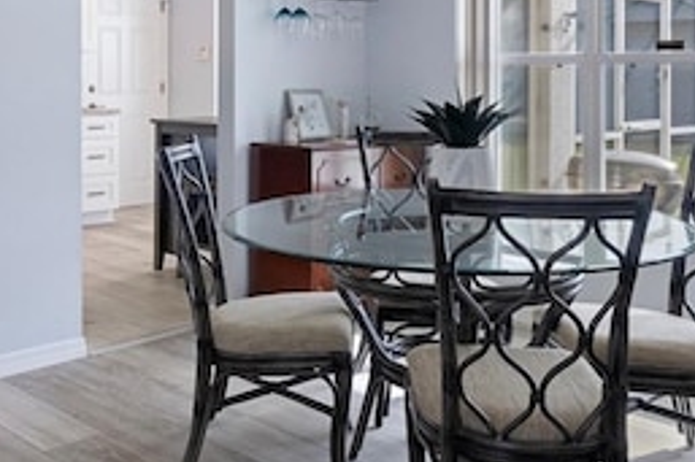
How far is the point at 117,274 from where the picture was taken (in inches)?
210

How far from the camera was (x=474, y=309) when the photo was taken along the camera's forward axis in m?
1.99

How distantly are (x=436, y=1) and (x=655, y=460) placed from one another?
252 cm

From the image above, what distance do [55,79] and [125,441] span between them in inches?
58.4

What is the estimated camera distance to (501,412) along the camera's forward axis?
2.09 m

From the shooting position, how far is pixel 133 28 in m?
7.89

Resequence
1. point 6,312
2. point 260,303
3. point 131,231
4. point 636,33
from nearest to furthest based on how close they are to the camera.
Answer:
point 260,303 → point 6,312 → point 636,33 → point 131,231

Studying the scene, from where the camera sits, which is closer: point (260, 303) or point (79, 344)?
point (260, 303)

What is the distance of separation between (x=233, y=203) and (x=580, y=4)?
193cm

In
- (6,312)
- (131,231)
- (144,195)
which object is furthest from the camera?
(144,195)

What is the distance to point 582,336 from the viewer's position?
2.05 m

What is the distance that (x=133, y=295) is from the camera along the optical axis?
4840mm

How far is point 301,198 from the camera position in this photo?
130 inches

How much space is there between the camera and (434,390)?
2.21m

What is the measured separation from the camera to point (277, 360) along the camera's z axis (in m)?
2.63

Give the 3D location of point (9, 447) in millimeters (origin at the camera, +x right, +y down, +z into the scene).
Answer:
(-1088, 690, 2875)

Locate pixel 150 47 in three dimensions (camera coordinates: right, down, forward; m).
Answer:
(-1.83, -1.70, 8.08)

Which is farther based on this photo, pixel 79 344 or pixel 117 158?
pixel 117 158

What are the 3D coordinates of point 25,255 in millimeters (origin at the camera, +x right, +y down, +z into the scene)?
(-1299, 101, 3534)

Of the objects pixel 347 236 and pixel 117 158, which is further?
pixel 117 158

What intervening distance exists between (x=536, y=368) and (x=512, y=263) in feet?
0.82

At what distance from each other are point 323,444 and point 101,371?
108cm

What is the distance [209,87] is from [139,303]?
3.71m
